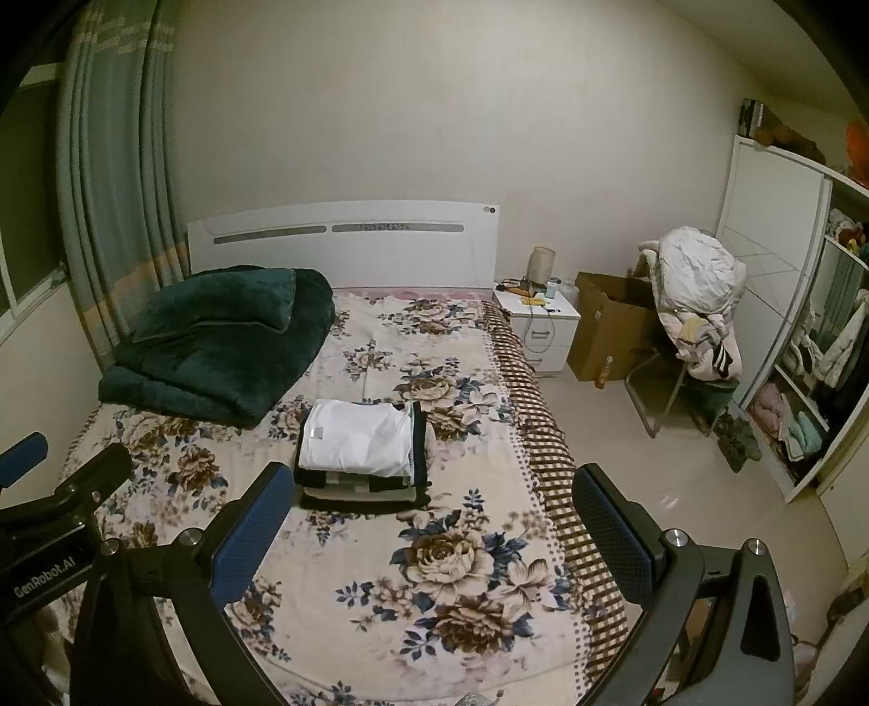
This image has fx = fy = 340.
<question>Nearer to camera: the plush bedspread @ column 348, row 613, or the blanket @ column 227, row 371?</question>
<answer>The plush bedspread.</answer>
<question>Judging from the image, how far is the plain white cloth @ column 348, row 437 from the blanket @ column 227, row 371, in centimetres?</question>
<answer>Approximately 50.9 centimetres.</answer>
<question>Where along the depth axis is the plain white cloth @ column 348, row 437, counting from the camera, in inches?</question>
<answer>Approximately 27.6 inches.</answer>
